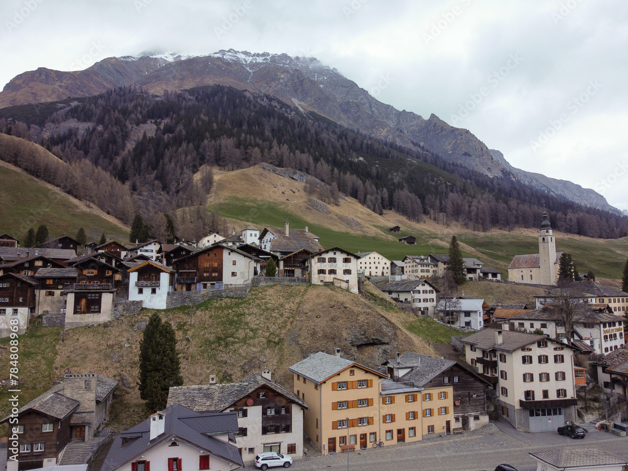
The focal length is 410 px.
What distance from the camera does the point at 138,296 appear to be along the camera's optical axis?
58344mm

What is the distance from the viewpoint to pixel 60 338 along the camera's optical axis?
173ft

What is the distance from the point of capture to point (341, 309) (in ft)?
193

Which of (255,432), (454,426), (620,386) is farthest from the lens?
(620,386)

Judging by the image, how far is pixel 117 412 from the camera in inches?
1799

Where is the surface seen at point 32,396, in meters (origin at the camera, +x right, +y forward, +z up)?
(-30.87, 44.91, -17.66)

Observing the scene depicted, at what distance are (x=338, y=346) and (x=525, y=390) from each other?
907 inches

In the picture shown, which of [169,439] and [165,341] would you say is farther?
[165,341]

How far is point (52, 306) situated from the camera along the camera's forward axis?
2295 inches

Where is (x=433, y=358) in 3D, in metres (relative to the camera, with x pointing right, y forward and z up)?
(14.48, 49.84, -15.01)

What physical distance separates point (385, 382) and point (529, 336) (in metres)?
20.1

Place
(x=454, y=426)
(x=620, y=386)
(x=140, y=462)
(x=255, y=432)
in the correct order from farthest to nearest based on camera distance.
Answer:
(x=620, y=386) > (x=454, y=426) > (x=255, y=432) > (x=140, y=462)

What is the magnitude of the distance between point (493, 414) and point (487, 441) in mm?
8562

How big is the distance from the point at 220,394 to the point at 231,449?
33.1ft

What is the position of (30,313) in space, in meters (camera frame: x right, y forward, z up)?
(-39.10, 56.50, -10.78)

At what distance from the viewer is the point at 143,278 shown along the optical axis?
193ft

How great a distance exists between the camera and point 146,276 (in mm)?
58938

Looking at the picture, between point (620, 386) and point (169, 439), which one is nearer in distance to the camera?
point (169, 439)

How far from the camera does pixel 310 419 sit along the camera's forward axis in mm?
43781

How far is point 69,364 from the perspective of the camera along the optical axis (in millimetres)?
49562

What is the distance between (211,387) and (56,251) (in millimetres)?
53934

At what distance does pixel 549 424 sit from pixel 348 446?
2593 cm

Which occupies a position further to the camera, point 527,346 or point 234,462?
point 527,346
